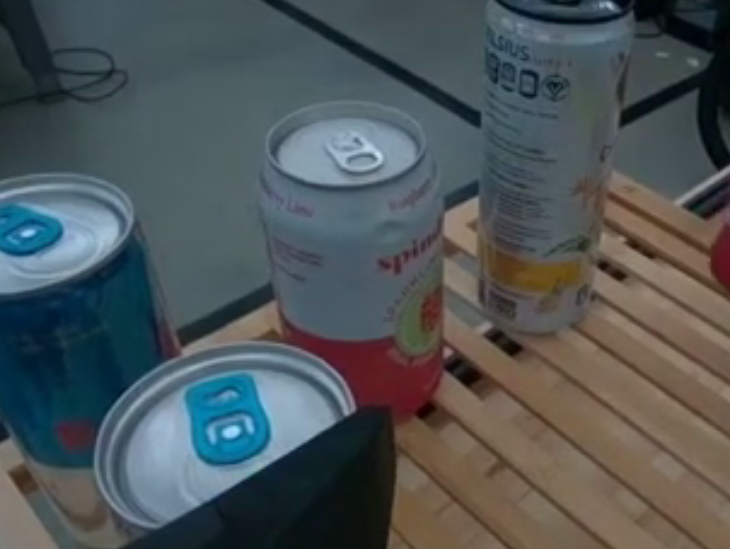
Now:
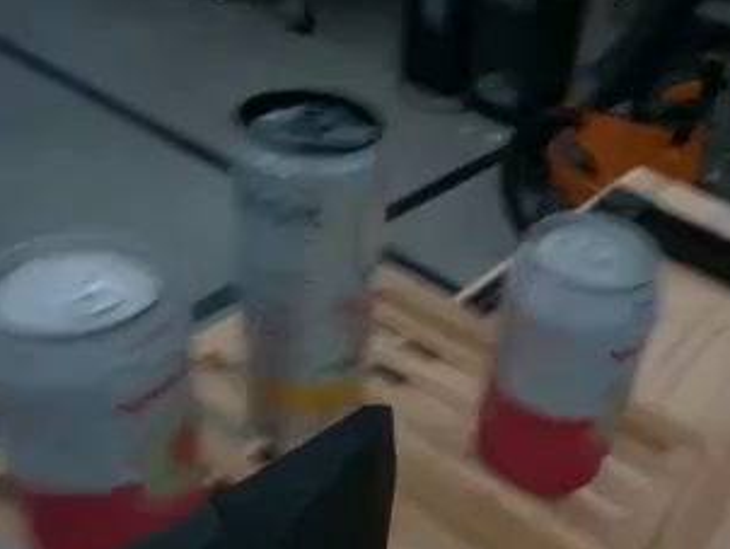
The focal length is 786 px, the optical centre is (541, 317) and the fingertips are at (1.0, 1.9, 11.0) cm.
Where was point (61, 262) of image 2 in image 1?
[333, 125]
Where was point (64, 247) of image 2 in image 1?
[334, 115]
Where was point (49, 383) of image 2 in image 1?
[323, 233]
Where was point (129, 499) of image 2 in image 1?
[387, 352]
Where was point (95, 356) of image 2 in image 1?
[363, 211]
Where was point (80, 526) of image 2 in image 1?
[349, 368]
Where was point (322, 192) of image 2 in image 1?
[569, 63]
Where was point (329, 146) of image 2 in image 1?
[577, 17]
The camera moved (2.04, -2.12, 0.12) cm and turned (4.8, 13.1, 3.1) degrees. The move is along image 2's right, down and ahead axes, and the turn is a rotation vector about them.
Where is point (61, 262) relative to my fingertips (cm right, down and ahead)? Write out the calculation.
Match in image 1: (333, 125)
Lens distortion: small
Without the rotation = (333, 125) rotated by (-4.8, -13.1, -3.1) degrees = (121, 197)
Disparity in y = 197 - 262 = -65 px
Pixels from centre = 197 - 317 = -120 px
Depth = (focal length * move down - pixels from centre * move ahead) / disparity = (786 * (-2.12) - (-120) * 0.12) / (-65) = (-1666.32 - (-14.4)) / (-65) = -1651.92 / (-65) = 25.4 cm
Right of the camera = (x - centre x) * depth / focal length = (61 - 541) * 25.4 / 786 = -15.5 cm
Down from the camera = (y - centre y) * depth / focal length = (262 - 317) * 25.4 / 786 = -1.8 cm
From the fingertips = (right, down, depth) - fingertips = (-15.5, -1.8, 25.4) - (1.0, 1.9, 11.0) = (-16.5, -3.7, 14.4) cm
Between the fingers? no
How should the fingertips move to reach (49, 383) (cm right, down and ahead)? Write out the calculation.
Match in image 1: (323, 233)
Lens distortion: small
Without the rotation = (323, 233) rotated by (-4.8, -13.1, -3.1) degrees = (111, 313)
Disparity in y = 313 - 383 = -70 px
Pixels from centre = 313 - 317 = -4 px
Depth = (focal length * move down - pixels from centre * move ahead) / disparity = (786 * (-2.12) - (-4) * 0.12) / (-70) = (-1666.32 - (-0.48)) / (-70) = -1665.84 / (-70) = 23.8 cm
Right of the camera = (x - centre x) * depth / focal length = (49 - 541) * 23.8 / 786 = -14.9 cm
Down from the camera = (y - centre y) * depth / focal length = (383 - 317) * 23.8 / 786 = 2.0 cm
From the fingertips = (right, down, depth) - fingertips = (-14.9, 2.0, 23.8) - (1.0, 1.9, 11.0) = (-15.9, 0.1, 12.8) cm
Between the fingers? no
